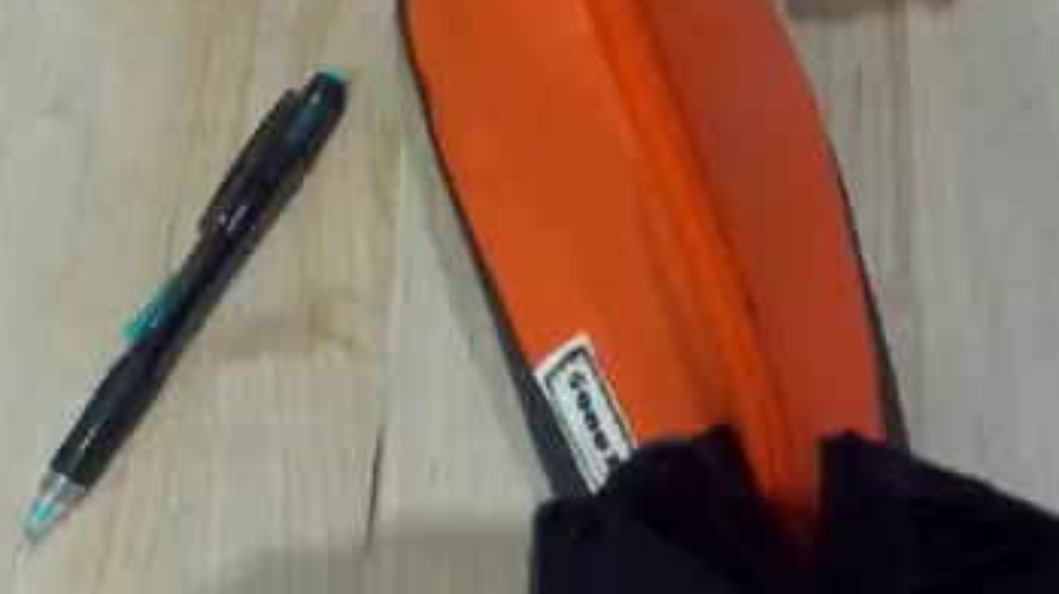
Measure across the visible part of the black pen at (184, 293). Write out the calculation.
True span ≈ 14.6 cm
Endpoints: (24, 534), (331, 75)
Span in pixels = √((331 − 24)² + (534 − 75)²) = 552 px
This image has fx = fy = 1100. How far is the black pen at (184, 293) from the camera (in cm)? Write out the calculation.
Distance from the camera = focal length × true span ÷ span in pixels = 1100 × 14.6 ÷ 552 = 29.1 cm
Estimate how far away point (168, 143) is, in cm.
31.2
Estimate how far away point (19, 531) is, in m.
0.285
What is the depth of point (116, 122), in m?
0.316
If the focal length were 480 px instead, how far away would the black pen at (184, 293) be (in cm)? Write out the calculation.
Distance from the camera = focal length × true span ÷ span in pixels = 480 × 14.6 ÷ 552 = 12.7 cm
